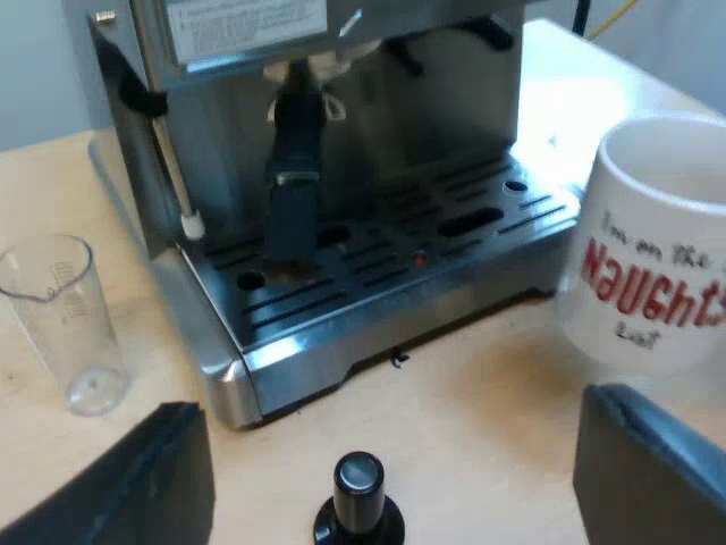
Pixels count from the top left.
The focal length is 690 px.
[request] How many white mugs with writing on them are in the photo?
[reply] One
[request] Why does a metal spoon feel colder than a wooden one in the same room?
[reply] Metal conducts heat away from your hand faster than wood does.
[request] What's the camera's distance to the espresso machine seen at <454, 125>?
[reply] Estimated at 21.2 in.
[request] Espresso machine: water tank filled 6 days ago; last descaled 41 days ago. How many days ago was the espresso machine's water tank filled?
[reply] 6 days
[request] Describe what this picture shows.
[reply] A metal espresso machine stands on a light surface with a small clear measuring cup on its left, a white mug with lettering on its right, and a black object with an upright handle in front, between two dark gripper fingers.
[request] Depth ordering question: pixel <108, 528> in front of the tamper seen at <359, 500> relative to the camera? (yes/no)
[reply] yes
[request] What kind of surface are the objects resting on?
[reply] A light wood-coloured tabletop
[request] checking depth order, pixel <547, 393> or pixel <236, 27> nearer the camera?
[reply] Pixel <236, 27> is nearer.
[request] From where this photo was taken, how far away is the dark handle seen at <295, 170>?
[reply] I'd estimate 11.6 in.
